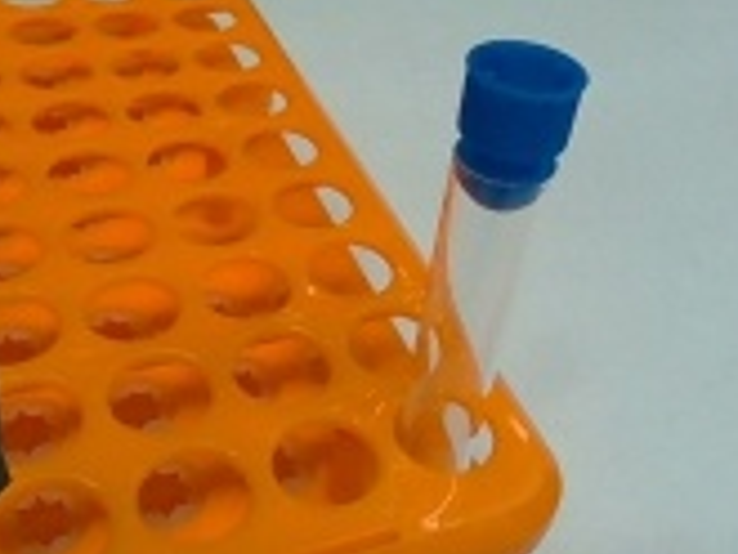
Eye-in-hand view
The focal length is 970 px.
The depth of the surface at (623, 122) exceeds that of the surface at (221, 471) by 19.6 centimetres.
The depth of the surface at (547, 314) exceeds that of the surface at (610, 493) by 4.5 centimetres.
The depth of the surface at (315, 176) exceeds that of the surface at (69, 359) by 5.2 centimetres.
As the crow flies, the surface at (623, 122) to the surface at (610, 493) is 17.5 centimetres.
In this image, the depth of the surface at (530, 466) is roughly 17.1 centimetres.
